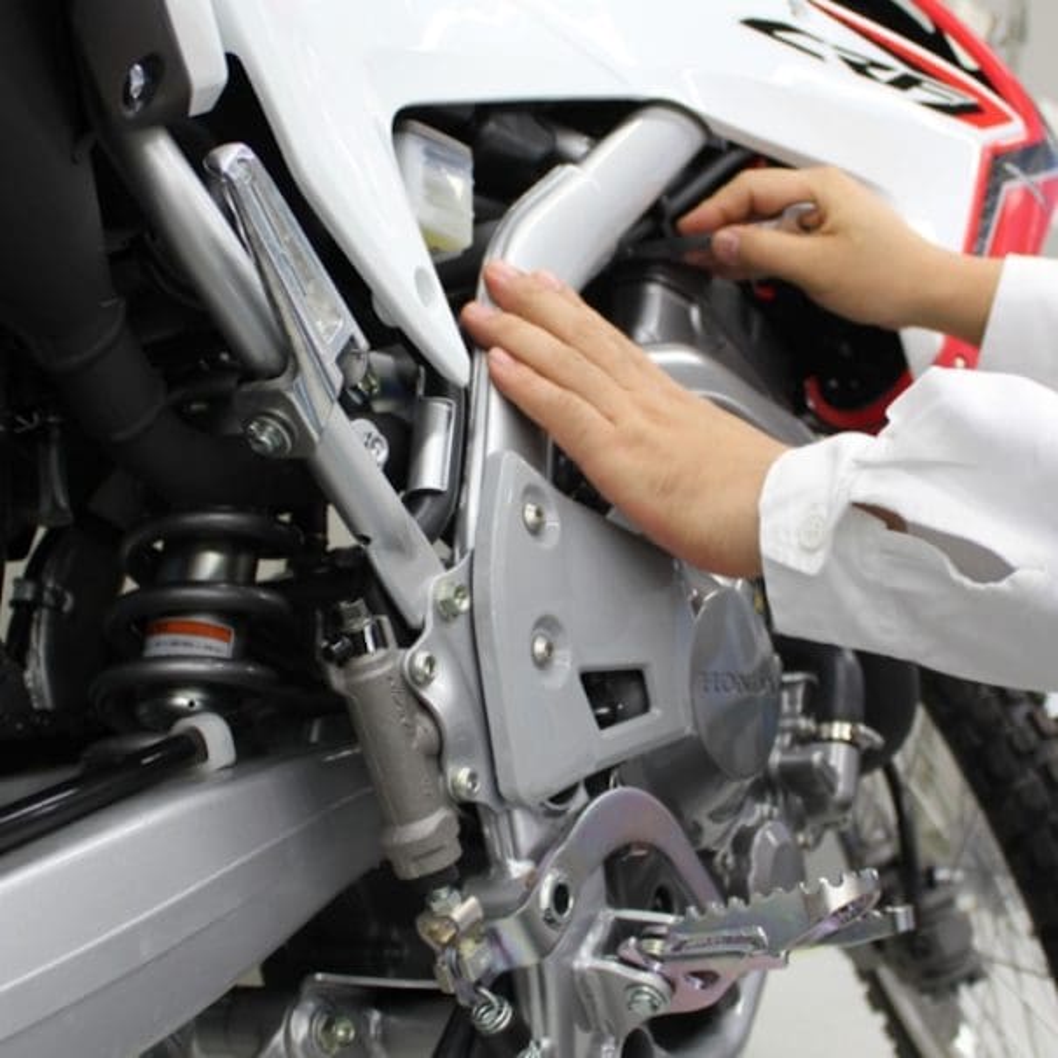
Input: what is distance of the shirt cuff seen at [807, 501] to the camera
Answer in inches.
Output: 32.7 inches or so.
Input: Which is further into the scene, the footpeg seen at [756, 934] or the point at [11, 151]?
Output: The footpeg seen at [756, 934] is deeper.
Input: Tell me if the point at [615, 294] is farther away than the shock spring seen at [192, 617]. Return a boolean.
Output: true
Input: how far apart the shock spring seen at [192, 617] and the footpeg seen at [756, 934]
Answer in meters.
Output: Roughly 0.287 meters in a straight line.
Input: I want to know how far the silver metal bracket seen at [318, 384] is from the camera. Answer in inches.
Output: Estimated at 27.8 inches.
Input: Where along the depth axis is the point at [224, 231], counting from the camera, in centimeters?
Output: It's about 67.8 centimeters away.
